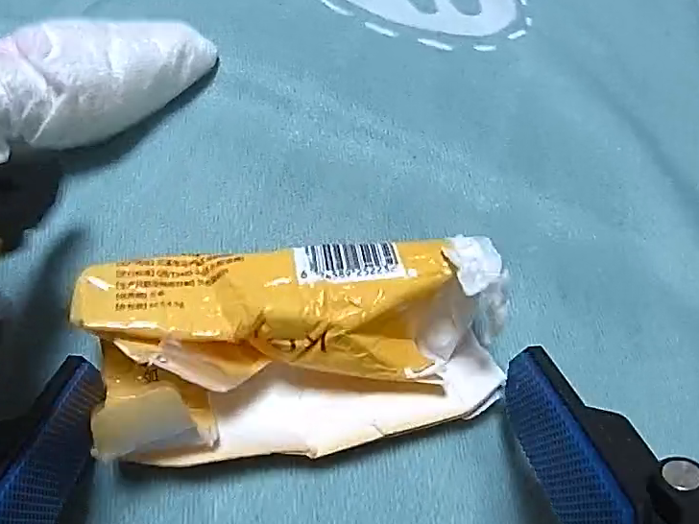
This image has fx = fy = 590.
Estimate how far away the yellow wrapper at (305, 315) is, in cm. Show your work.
Real size ≈ 8.0 cm
Opposite edges: (81, 326), (471, 308)
Size in pixels = √((471 - 81)² + (326 - 308)²) = 390 px
Distance from the camera = focal length × real size / size in pixels = 590 × 8.0 / 390 = 12.1 cm
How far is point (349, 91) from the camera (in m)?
0.187
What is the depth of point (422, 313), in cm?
11.8
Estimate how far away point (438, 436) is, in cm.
12.0
